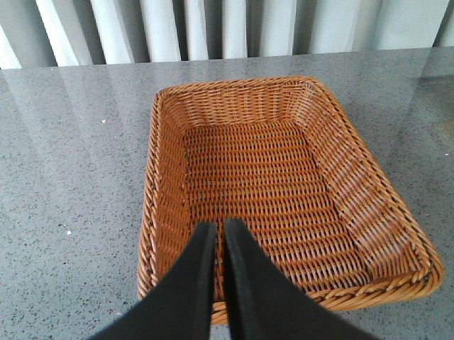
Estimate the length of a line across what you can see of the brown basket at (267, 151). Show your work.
Real size ≈ 23.9 cm
Opposite edges: (143, 210), (389, 183)
Apparent size = √((389 − 143)² + (210 − 183)²) = 247 px
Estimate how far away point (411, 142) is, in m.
0.496
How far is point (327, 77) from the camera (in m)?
0.636
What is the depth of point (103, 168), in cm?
45.9
